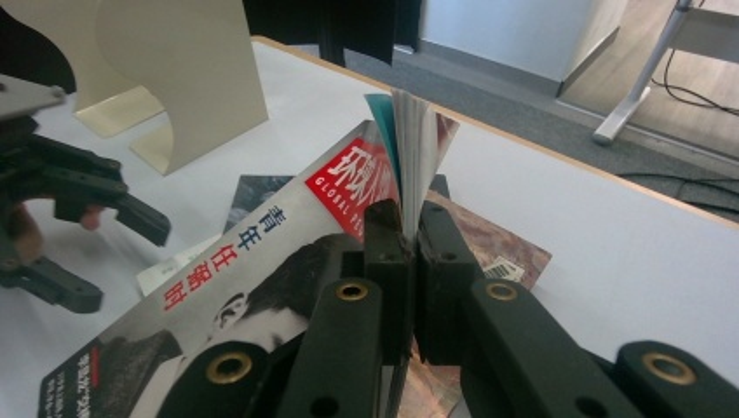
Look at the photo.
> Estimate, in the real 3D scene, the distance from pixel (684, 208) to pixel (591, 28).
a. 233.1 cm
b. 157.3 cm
b. 157.3 cm
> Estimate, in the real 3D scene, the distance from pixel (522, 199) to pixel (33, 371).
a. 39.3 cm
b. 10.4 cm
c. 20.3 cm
a. 39.3 cm
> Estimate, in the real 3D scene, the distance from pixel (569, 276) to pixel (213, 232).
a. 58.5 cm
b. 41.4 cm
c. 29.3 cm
c. 29.3 cm
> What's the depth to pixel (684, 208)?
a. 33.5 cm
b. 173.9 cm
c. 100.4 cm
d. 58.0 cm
a. 33.5 cm
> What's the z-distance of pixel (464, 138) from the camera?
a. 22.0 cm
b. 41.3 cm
b. 41.3 cm
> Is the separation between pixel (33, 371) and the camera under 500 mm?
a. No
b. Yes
b. Yes
